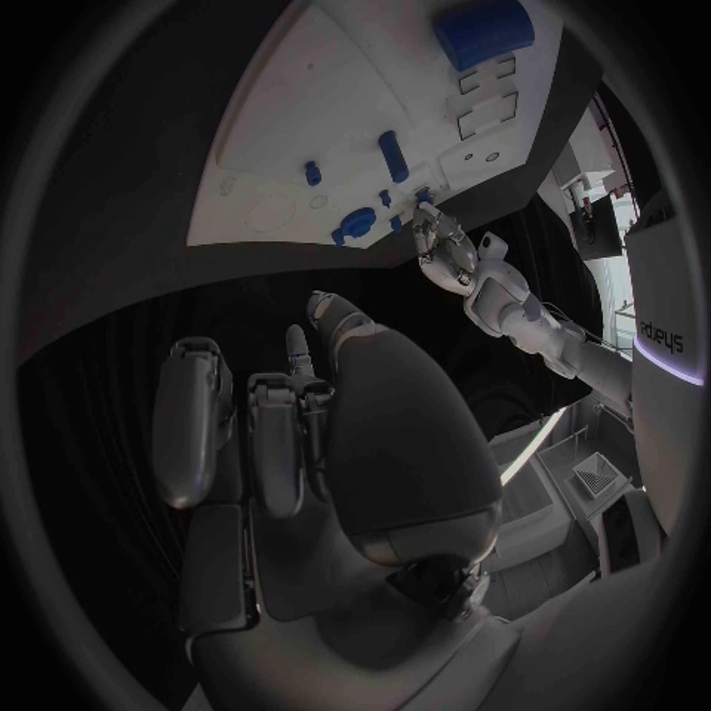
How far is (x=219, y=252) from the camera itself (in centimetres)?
22.1

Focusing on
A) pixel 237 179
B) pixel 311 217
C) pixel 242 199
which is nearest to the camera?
pixel 237 179

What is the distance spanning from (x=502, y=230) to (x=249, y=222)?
1.371 m

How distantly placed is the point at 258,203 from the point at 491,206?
1.968 feet

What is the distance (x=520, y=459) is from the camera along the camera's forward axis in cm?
128.8

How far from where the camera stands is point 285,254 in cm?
32.7

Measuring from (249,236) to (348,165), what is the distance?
0.145 metres

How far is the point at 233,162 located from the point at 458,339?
1086mm

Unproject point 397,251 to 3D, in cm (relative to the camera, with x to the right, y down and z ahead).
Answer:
(15.3, -27.6, 61.5)

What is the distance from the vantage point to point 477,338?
95.9 cm

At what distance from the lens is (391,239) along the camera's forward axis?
1.579 feet

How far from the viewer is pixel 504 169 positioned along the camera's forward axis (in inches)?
9.04

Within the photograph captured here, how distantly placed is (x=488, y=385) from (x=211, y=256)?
129.4 centimetres

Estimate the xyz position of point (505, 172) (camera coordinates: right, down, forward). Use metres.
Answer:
(0.300, -0.284, 0.253)

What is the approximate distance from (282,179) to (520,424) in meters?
1.635

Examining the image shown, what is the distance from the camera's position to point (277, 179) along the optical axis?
141 mm

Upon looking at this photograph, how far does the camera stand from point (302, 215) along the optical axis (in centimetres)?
23.5

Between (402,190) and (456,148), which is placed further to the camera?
(402,190)

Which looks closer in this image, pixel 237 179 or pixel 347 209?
pixel 237 179

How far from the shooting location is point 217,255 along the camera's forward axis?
0.733ft

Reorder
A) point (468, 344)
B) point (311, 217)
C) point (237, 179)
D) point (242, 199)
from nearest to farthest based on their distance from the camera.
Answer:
point (237, 179) < point (242, 199) < point (311, 217) < point (468, 344)

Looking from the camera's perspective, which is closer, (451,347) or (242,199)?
(242,199)

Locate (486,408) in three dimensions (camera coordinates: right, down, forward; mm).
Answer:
(824, 262, 1032)
